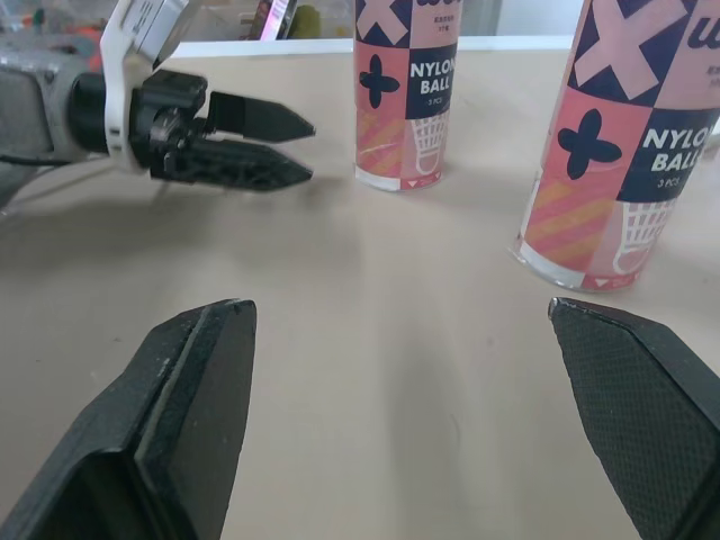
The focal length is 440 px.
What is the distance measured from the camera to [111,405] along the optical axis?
5.8cm

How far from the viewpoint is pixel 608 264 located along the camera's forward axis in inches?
8.67

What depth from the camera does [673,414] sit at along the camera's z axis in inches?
2.50

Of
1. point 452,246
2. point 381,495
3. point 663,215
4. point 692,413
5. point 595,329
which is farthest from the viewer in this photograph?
point 452,246

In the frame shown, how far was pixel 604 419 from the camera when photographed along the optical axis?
8.1 cm

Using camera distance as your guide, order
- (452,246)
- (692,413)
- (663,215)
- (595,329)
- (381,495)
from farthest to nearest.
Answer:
(452,246), (663,215), (381,495), (595,329), (692,413)

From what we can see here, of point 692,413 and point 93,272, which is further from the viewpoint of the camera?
point 93,272

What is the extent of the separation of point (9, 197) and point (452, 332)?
0.979 feet

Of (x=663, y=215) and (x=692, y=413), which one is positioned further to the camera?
(x=663, y=215)

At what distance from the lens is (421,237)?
0.267 m

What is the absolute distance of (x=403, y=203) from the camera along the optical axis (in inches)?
11.78

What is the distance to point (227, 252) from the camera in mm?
251

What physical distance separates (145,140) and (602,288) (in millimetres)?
264

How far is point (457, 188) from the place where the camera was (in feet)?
1.038

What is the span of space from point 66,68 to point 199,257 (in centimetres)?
12.4

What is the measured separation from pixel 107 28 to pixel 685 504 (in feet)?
0.937

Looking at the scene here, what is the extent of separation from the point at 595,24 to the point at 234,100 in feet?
0.738

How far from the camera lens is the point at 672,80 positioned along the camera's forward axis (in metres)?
0.169

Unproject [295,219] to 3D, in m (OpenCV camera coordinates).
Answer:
(-0.043, -0.032, 0.280)

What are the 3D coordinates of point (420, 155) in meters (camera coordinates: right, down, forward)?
(0.039, -0.077, 0.298)

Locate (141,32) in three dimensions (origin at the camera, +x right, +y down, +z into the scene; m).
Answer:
(-0.115, -0.123, 0.225)

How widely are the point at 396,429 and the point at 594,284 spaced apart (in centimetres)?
13.6
